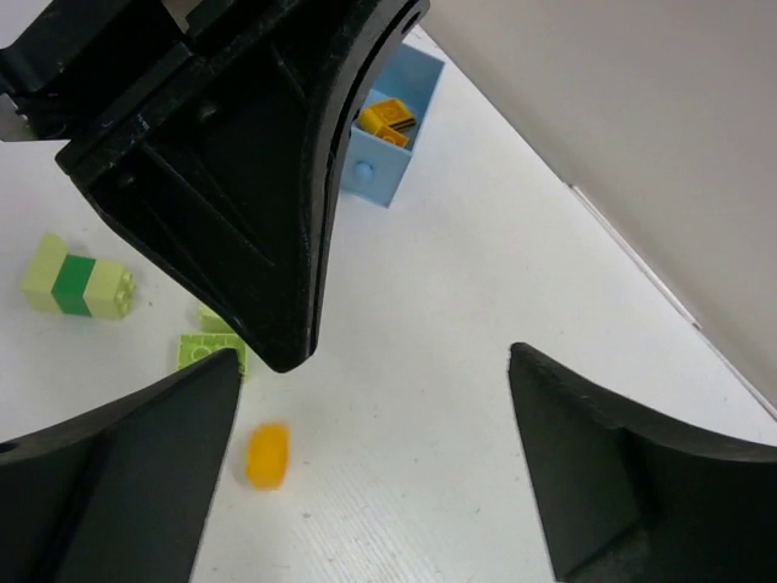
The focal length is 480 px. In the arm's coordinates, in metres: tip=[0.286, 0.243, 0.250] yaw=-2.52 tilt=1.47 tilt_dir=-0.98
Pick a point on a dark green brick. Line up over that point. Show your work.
Dark green brick: pixel (71, 282)
Where the gripper would land: (283, 498)
Gap right in the image ~ -0.164 m
Gap up in the image ~ 0.123 m
Image right, in the arm's axes = (cos(yaw), sin(yaw)) = (cos(-2.52), sin(-2.52)) = (-0.813, -0.582)
Image up, in the arm's axes = (-sin(yaw), cos(yaw)) = (0.582, -0.813)
Move = gap right * image right + gap up * image up = -0.164 * (-0.813, -0.582) + 0.123 * (0.582, -0.813) = (0.205, -0.005) m
New position = tip + move = (0.286, 0.243) + (0.205, -0.005) = (0.491, 0.238) m
Length of the move = sqrt(0.205**2 + (-0.005)**2) = 0.205 m
Already lined up (within 0.02 m)? 0.205 >= 0.02, so no
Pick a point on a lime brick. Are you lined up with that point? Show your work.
Lime brick: pixel (41, 273)
Where the gripper would land: (283, 498)
Gap right in the image ~ -0.183 m
Gap up in the image ~ 0.126 m
Image right, in the arm's axes = (cos(yaw), sin(yaw)) = (cos(-2.52), sin(-2.52)) = (-0.813, -0.582)
Image up, in the arm's axes = (-sin(yaw), cos(yaw)) = (0.582, -0.813)
Move = gap right * image right + gap up * image up = -0.183 * (-0.813, -0.582) + 0.126 * (0.582, -0.813) = (0.222, 0.004) m
New position = tip + move = (0.286, 0.243) + (0.222, 0.004) = (0.508, 0.247) m
Length of the move = sqrt(0.222**2 + 0.004**2) = 0.222 m
Lined up (within 0.02 m)? 0.222 >= 0.02, so no
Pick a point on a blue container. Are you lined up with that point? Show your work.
Blue container: pixel (376, 163)
Where the gripper would land: (283, 498)
Gap right in the image ~ 0.044 m
Gap up in the image ~ 0.280 m
Image right, in the arm's axes = (cos(yaw), sin(yaw)) = (cos(-2.52), sin(-2.52)) = (-0.813, -0.582)
Image up, in the arm's axes = (-sin(yaw), cos(yaw)) = (0.582, -0.813)
Move = gap right * image right + gap up * image up = 0.044 * (-0.813, -0.582) + 0.280 * (0.582, -0.813) = (0.127, -0.253) m
New position = tip + move = (0.286, 0.243) + (0.127, -0.253) = (0.413, -0.010) m
Length of the move = sqrt(0.127**2 + (-0.253)**2) = 0.283 m
Lined up (within 0.02 m)? 0.283 >= 0.02, so no
